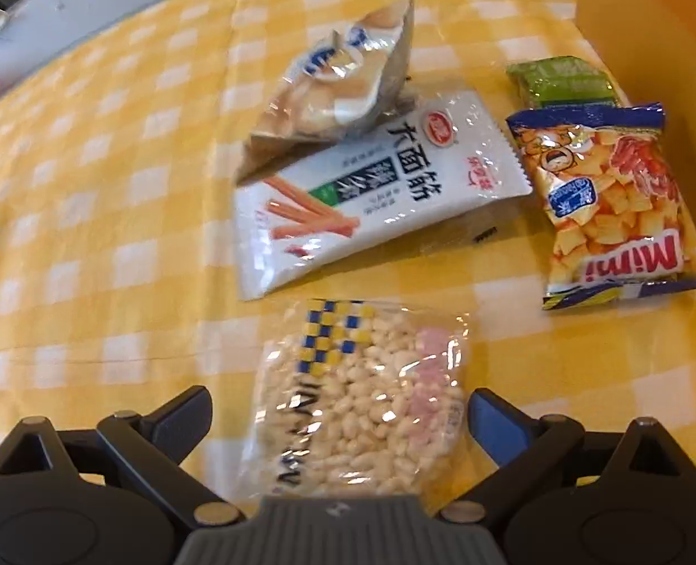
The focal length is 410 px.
Depth reading at the surface at column 26, row 182? In m, please.
Approx. 0.278 m
Would you say the surface at column 90, row 493 is behind the surface at column 619, row 322, depth-wise, from the camera's view? Yes or no?
No
Camera distance of the surface at column 113, row 220? In m, please.
Approx. 0.233 m
